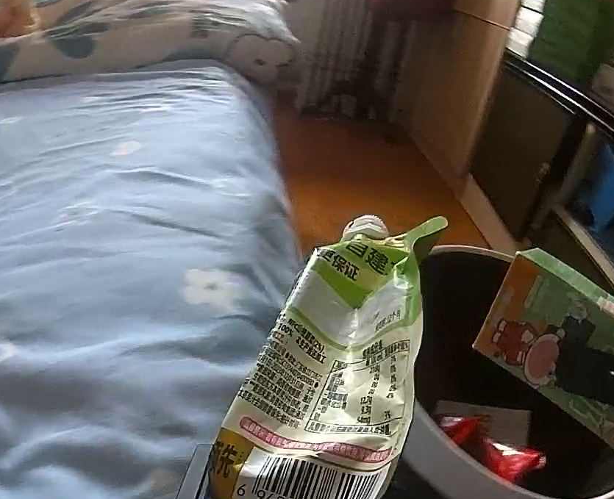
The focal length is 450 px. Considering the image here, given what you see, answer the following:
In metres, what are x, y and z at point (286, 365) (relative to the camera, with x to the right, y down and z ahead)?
(-0.005, 0.028, 0.108)

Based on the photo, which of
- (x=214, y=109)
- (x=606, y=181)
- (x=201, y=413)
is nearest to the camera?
(x=201, y=413)

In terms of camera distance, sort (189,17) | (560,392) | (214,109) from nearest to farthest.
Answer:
(560,392)
(214,109)
(189,17)

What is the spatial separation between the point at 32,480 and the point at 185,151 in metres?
0.374

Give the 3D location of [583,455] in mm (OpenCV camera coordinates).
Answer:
(204, 137, 260)

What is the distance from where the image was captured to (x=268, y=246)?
412 millimetres

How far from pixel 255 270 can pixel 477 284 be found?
173 millimetres

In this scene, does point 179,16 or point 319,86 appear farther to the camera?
point 319,86

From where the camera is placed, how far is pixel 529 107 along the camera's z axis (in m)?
1.264

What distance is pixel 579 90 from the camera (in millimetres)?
1074

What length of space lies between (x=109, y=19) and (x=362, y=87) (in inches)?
62.22

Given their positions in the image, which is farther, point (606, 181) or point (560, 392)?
point (606, 181)

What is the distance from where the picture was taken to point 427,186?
1.812 metres

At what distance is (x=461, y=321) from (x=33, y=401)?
0.308 metres

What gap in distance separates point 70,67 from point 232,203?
64.8 cm

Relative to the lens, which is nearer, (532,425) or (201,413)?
(201,413)

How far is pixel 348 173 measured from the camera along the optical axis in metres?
1.768

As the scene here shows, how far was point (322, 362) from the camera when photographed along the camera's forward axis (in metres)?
0.108

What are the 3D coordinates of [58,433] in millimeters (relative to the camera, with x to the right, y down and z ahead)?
(-125, 87, 190)

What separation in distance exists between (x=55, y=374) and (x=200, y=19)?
2.807ft

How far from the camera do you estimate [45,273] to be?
0.921 ft

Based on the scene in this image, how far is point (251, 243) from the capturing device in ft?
1.235

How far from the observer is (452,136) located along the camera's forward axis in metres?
1.790
